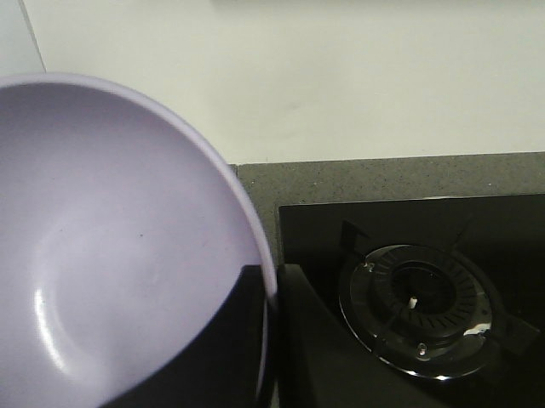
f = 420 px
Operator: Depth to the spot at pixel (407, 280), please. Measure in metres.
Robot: Around 0.46m.
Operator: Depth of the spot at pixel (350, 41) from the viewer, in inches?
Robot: Around 21in.
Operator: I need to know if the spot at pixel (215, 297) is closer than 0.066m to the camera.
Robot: No.
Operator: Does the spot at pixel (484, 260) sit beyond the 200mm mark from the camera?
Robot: Yes.
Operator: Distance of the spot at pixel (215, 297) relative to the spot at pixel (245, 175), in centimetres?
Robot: Around 50cm.
